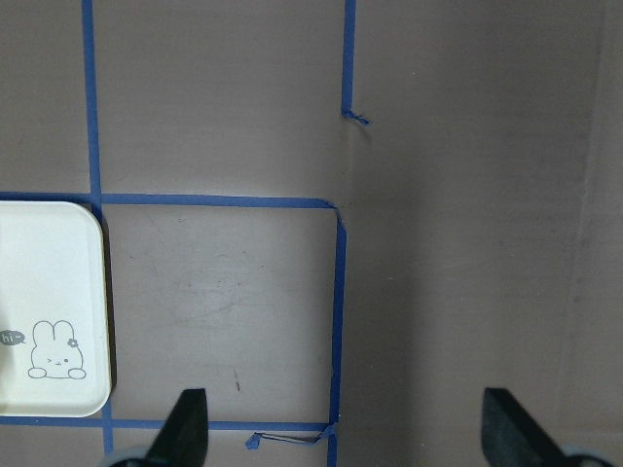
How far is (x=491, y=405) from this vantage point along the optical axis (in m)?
0.14

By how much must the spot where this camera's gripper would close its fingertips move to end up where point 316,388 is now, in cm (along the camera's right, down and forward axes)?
(-0.9, 10.4, 31.4)

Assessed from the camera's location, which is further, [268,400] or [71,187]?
[268,400]

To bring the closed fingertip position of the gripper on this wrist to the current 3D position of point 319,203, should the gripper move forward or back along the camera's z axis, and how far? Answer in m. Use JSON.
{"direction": "forward", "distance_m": 0.282}

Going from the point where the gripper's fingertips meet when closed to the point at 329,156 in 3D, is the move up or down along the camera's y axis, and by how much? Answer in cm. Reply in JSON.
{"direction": "up", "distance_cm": 13.4}

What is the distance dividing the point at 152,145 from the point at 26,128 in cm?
11.9

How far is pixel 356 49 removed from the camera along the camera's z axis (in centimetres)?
41.9

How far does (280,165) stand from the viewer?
0.44 m

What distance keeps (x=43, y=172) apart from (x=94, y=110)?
0.260 ft

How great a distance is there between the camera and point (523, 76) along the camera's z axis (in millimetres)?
425

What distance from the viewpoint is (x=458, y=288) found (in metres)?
0.46

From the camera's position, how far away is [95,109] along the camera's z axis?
0.42 metres

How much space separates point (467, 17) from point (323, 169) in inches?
7.58

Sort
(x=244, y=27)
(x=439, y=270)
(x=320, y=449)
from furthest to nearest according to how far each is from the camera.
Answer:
(x=320, y=449) > (x=439, y=270) > (x=244, y=27)

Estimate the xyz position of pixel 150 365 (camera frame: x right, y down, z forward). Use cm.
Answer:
(-16.9, 13.5, 46.7)

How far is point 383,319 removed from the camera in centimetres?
46.3

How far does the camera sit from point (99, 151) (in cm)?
43.1

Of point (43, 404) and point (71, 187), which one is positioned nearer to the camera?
point (71, 187)

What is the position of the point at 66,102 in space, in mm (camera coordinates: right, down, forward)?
(-232, -125, 423)

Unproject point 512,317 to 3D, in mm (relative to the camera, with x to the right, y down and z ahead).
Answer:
(204, 85, 465)

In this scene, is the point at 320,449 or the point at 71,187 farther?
the point at 320,449

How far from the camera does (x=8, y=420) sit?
475 millimetres

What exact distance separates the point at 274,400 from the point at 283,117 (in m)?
0.29

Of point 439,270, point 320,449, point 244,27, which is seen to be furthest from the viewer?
point 320,449

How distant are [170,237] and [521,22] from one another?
0.39 meters

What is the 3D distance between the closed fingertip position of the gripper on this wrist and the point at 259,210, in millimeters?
301

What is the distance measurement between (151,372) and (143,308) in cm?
6.9
